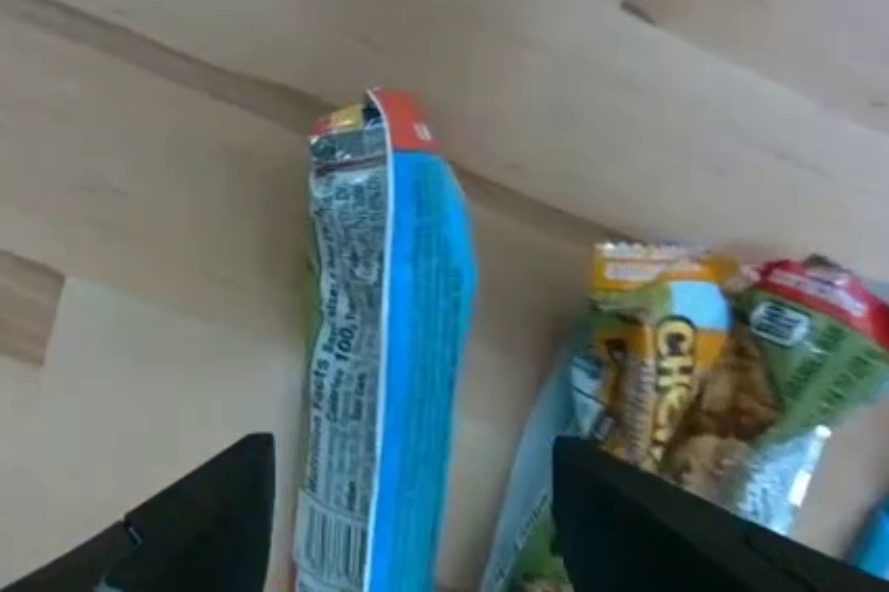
**If the green-tan bar at pixel (660, 424) got shoved toward the blue bar at pixel (380, 382), would it move to the right from the camera's view?**
No

**In the camera image, the green-tan bar at pixel (660, 424) is absent from which side of the blue bar at pixel (380, 382): right or left?**
Left

